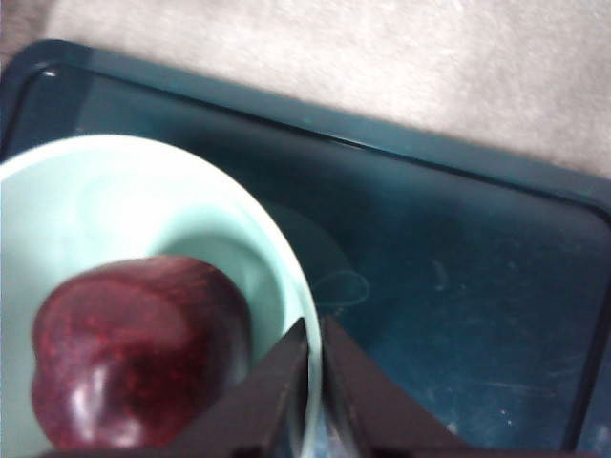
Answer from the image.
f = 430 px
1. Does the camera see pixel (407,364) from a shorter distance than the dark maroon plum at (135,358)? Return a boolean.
false
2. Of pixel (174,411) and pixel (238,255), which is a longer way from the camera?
pixel (238,255)
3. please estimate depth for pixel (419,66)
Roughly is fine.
17 centimetres
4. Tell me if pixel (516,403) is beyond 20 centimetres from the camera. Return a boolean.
false
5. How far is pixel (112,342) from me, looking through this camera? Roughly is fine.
11 centimetres
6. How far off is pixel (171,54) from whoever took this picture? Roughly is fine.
18 centimetres
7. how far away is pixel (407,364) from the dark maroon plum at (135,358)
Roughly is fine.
9 centimetres
